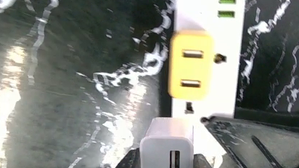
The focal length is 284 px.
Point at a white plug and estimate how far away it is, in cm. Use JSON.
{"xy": [168, 161], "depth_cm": 13.7}
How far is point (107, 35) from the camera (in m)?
0.22
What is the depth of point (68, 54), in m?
0.22
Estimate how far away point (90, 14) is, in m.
0.21
